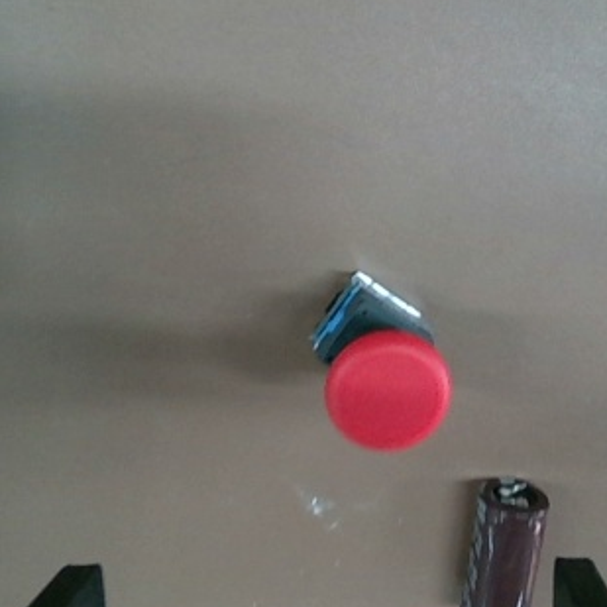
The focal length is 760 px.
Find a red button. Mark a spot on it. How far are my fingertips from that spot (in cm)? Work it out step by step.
Where the fingertips would meet: at (333, 579), depth ~ 16.4 cm
Red button: at (389, 386), depth ~ 22.7 cm
Ahead = object depth - fingertip depth = 22.7 - 16.4 = 6.3 cm
Right of the fingertips ~ 1.3 cm
Down from the fingertips ~ -3.4 cm
Distance = sqrt(ahead**2 + right**2 + down**2) = sqrt(6.3**2 + 1.3**2 + (-3.4)**2) = 7.3 cm
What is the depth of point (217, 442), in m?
0.307
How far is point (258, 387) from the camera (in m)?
0.303
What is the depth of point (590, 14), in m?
0.279
